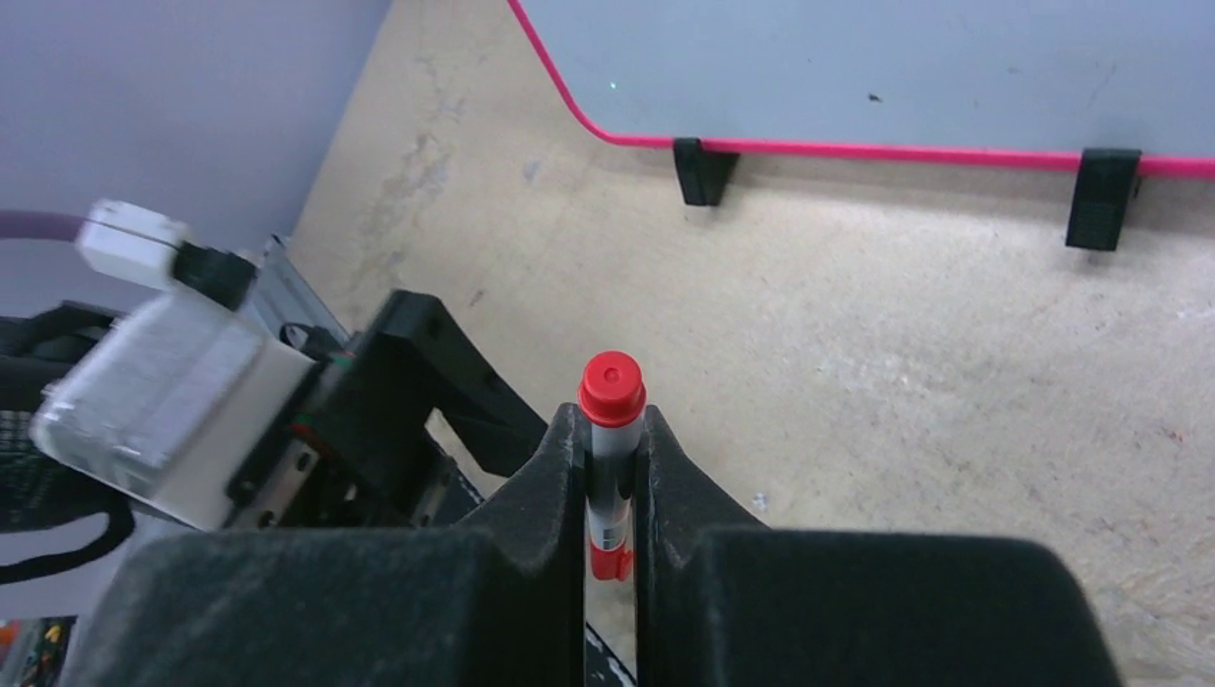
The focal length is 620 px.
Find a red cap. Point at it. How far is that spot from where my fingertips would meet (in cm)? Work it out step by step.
Where the fingertips would meet: at (611, 462), depth ≈ 14.8 cm
Red cap: at (609, 390), depth ≈ 9.8 cm
Forward = object depth − fingertip depth = 9.8 − 14.8 = -5.0 cm
Right of the fingertips ≈ 0.0 cm
Down from the fingertips ≈ -2.0 cm
Straight-line distance = √(forward² + right² + down²) = √((-5.0)² + 0.0² + (-2.0)²) = 5.4 cm
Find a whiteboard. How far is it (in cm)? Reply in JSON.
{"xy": [1043, 79], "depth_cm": 16.8}
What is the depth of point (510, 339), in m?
0.37
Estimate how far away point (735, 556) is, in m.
0.03
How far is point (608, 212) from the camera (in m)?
0.34
